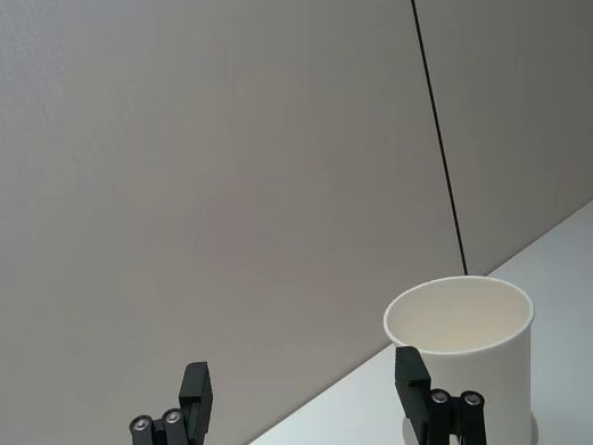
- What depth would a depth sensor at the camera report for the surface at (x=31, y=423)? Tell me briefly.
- Roughly 28.9 cm.
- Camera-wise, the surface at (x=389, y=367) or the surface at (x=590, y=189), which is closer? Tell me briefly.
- The surface at (x=389, y=367).
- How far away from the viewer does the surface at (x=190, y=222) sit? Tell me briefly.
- 33.2 cm or so.
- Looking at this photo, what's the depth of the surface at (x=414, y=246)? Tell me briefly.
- It's about 45.8 cm away.
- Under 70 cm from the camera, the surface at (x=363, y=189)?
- yep
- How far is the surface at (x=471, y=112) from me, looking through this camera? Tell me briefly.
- I'd estimate 47.9 cm.
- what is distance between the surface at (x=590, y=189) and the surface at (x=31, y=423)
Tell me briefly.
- Approximately 68.7 cm.
